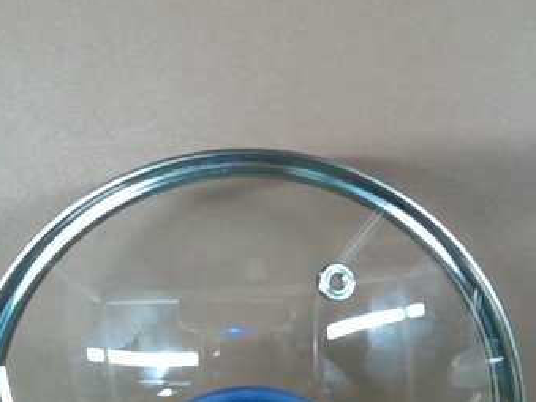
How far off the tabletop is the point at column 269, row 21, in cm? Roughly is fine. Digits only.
0
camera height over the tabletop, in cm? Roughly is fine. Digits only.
25
